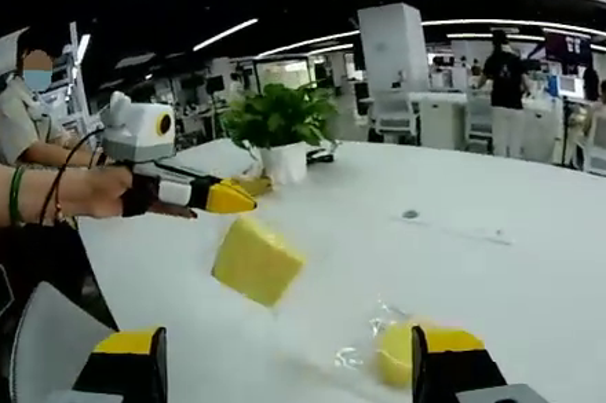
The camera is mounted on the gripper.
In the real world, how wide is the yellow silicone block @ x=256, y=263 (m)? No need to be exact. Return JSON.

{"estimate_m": 0.08}

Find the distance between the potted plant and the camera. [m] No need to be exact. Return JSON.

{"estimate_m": 0.82}

